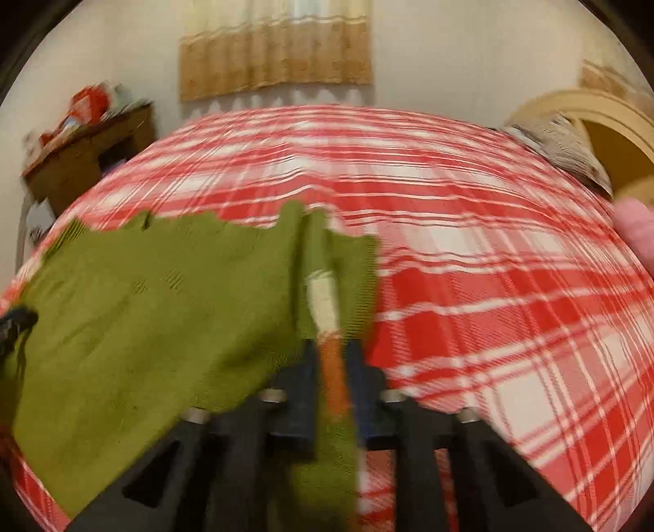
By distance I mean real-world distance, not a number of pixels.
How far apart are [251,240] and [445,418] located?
0.620 ft

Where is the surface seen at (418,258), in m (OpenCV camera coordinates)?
(0.074, -0.019, 0.200)

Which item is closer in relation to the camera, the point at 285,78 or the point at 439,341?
the point at 439,341

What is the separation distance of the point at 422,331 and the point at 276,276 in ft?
0.325

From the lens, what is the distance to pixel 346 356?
0.101 m

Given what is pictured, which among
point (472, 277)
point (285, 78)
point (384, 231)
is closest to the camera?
point (472, 277)

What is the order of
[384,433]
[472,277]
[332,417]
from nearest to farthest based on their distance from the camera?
[384,433] < [332,417] < [472,277]

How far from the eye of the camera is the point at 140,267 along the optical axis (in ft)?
0.600

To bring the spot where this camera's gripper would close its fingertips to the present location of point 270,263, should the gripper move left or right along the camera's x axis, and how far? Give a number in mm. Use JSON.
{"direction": "left", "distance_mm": 41}

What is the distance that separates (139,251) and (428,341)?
26.4 centimetres

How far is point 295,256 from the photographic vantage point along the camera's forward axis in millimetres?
167

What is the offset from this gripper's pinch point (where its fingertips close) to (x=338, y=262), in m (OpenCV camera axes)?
(0.005, -0.048, 0.034)

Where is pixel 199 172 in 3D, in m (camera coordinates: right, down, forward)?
(-0.214, -0.177, 0.346)

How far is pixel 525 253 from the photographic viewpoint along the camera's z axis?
0.212 metres

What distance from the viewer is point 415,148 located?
43.3 cm

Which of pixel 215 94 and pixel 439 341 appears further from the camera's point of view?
pixel 215 94

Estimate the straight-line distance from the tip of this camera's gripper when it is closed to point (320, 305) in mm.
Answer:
24

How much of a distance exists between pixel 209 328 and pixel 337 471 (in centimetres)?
10.6

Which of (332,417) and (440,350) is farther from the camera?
(440,350)

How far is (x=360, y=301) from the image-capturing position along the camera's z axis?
134 mm

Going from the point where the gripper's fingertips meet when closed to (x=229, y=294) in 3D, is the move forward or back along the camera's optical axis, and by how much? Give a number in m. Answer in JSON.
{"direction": "forward", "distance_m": 0.028}

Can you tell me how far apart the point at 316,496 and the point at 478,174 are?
1.573ft

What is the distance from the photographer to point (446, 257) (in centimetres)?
20.4

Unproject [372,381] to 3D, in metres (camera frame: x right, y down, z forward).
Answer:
(0.015, 0.036, 0.084)

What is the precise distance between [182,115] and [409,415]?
2.385m

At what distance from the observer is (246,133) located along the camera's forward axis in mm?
527

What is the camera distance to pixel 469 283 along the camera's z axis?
7.20 inches
